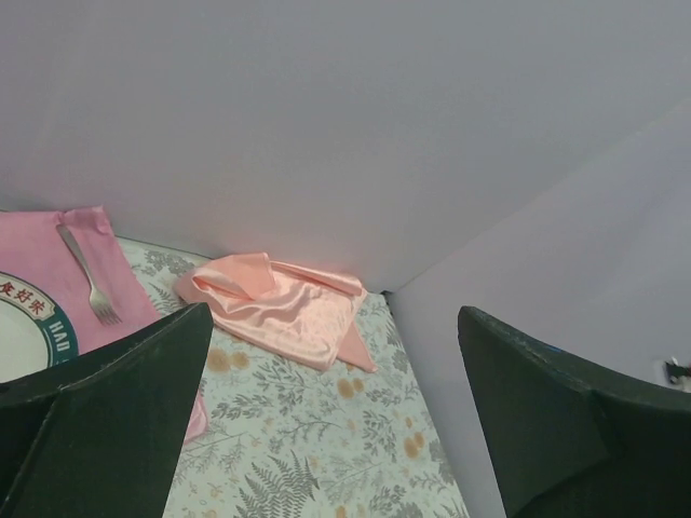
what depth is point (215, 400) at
581 millimetres

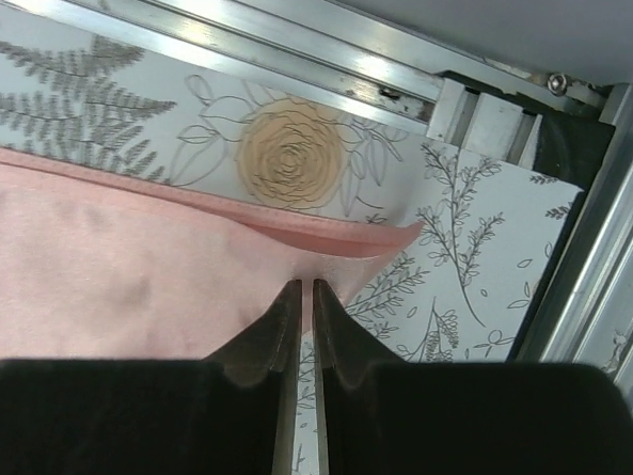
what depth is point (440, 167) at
166 millimetres

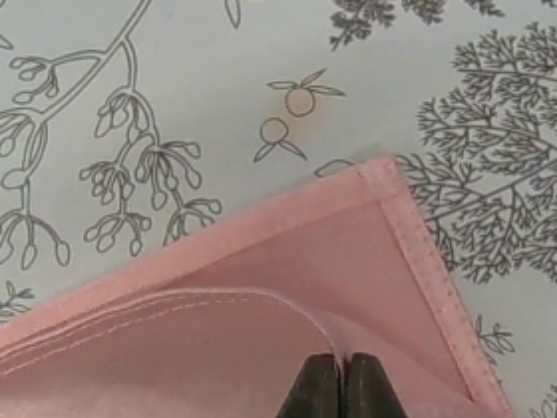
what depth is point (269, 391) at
178 millimetres

